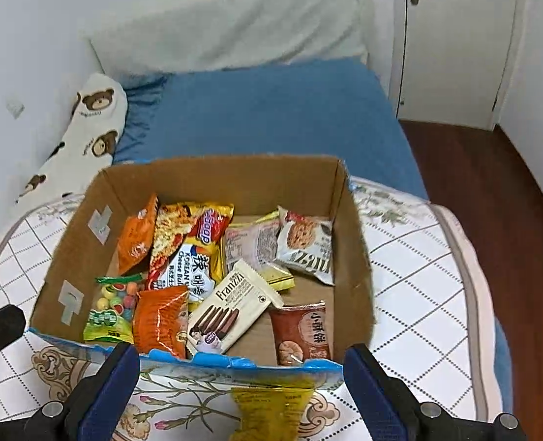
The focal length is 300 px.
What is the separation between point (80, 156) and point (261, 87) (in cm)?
94.8

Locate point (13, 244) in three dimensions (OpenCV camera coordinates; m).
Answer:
(-0.497, 0.027, 0.433)

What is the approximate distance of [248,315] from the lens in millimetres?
339

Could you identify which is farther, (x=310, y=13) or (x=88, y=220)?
(x=310, y=13)

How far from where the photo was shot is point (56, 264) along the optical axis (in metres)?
0.303

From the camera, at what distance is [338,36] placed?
1542 mm

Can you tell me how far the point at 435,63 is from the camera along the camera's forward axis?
1668 mm

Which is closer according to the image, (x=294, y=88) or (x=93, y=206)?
(x=93, y=206)

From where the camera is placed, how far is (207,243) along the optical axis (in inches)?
16.07

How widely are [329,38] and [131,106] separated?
1.192 m

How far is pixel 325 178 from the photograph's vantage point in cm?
40.6

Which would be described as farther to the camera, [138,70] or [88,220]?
[138,70]

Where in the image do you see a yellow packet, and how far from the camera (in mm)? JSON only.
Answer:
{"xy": [267, 423], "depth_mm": 269}

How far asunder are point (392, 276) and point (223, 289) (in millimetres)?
227

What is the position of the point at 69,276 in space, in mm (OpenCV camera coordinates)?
(-258, 64, 324)

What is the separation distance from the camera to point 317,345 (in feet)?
1.111

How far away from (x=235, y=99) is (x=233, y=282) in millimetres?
1273

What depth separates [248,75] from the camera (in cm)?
158.6
